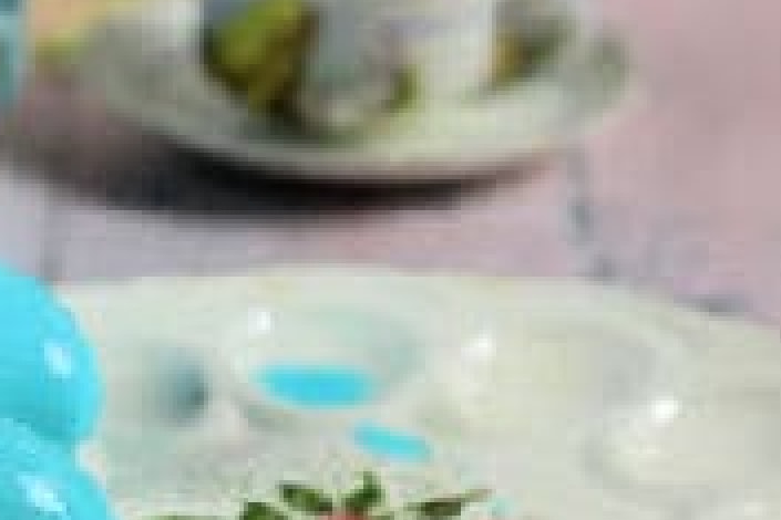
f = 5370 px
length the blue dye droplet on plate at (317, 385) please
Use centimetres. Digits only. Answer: 2.4
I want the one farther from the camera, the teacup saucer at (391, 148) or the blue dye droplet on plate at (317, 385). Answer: teacup saucer
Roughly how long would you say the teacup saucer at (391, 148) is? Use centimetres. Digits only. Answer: 12.6
